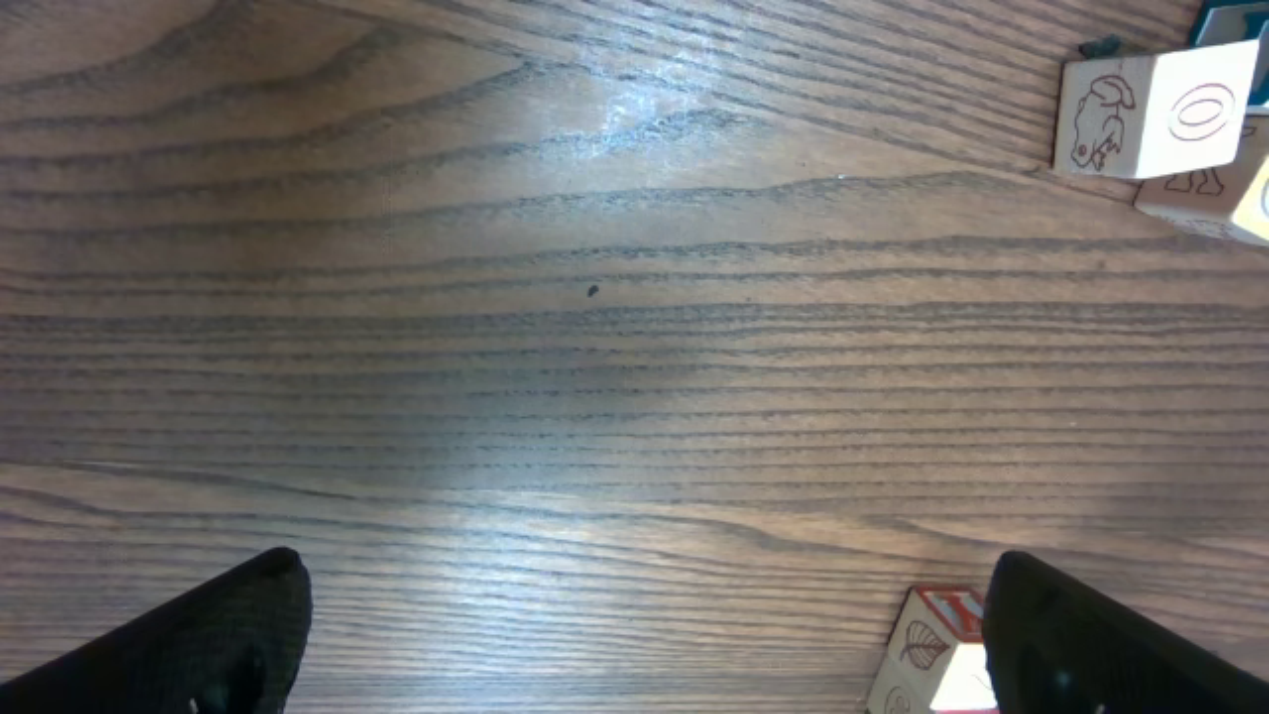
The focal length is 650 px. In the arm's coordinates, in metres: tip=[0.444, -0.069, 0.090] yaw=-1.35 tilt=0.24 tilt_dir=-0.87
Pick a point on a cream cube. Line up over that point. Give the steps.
Cream cube: pixel (1153, 110)
Where the gripper would land: (561, 365)
Gap right in the picture ≈ 0.148 m
Gap up in the picture ≈ 0.069 m
Picture right, in the arm's axes = (cos(yaw), sin(yaw)) = (cos(-1.35), sin(-1.35)) = (0.219, -0.976)
Picture up, in the arm's axes = (-sin(yaw), cos(yaw)) = (0.976, 0.219)
Move = gap right · picture right + gap up · picture up = 0.148 · (0.219, -0.976) + 0.069 · (0.976, 0.219) = (0.100, -0.129) m
New position = tip + move = (0.444, -0.069) + (0.100, -0.129) = (0.544, -0.198) m
Length of the move = √(0.100² + (-0.129)²) = 0.163 m
Lined up to begin with (within 0.02 m)? 0.163 ≥ 0.02, so no
